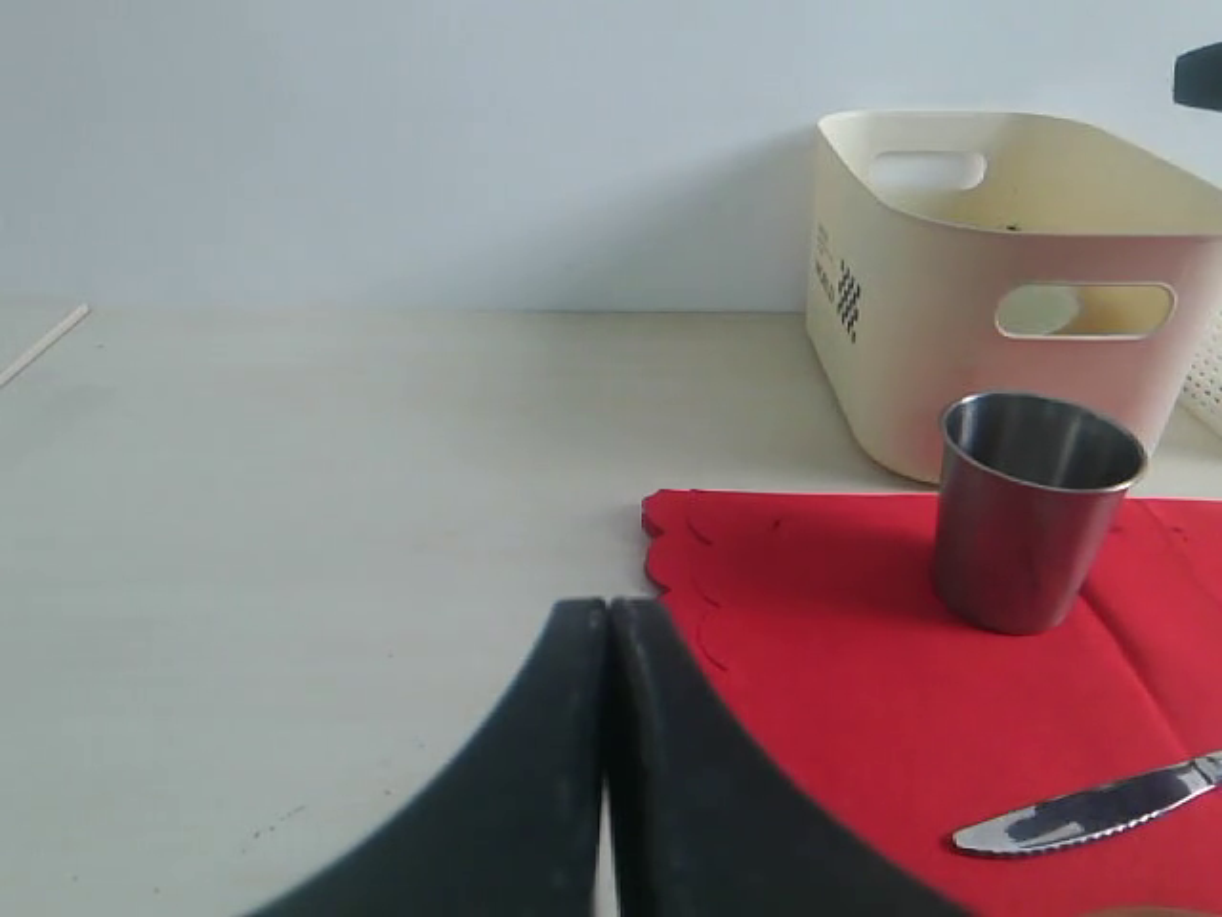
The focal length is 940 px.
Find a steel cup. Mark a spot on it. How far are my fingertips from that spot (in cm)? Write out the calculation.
Where the fingertips would meet: at (620, 666), depth: about 12.0 cm
Steel cup: at (1032, 507), depth: about 34.5 cm
Ahead = object depth - fingertip depth = 34.5 - 12.0 = 22.5 cm
Right of the fingertips: about 15.3 cm
Down from the fingertips: about 0.1 cm
Distance = sqrt(ahead^2 + right^2 + down^2) = sqrt(22.5^2 + 15.3^2 + 0.1^2) = 27.2 cm
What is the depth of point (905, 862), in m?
0.29
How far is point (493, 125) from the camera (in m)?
0.59
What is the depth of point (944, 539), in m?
0.39
